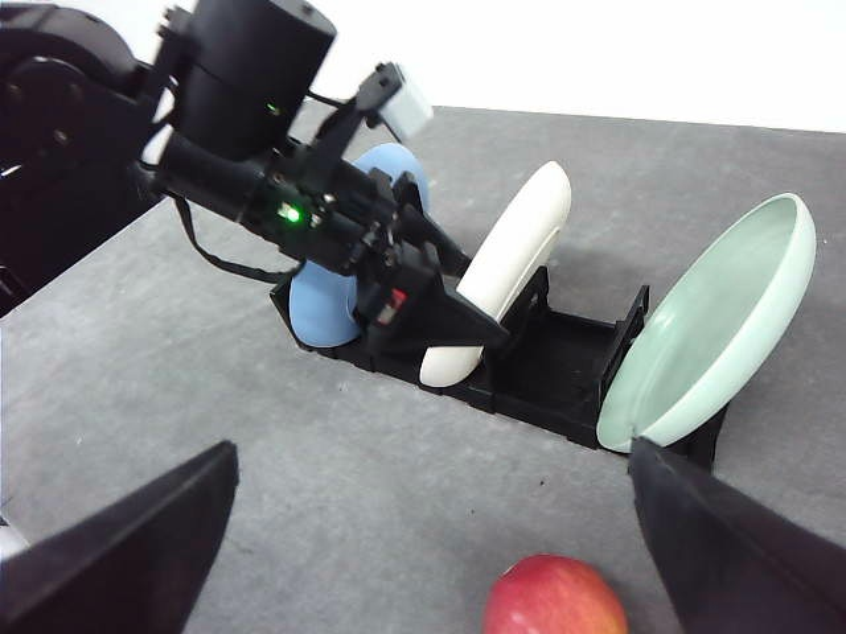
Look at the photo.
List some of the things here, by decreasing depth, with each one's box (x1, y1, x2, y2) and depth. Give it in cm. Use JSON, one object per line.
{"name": "blue plate", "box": [289, 144, 428, 347], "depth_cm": 48.5}
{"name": "light green plate", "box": [597, 194, 816, 452], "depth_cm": 42.1}
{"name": "white plate", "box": [419, 162, 571, 387], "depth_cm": 38.7}
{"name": "red apple", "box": [484, 555, 628, 634], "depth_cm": 32.5}

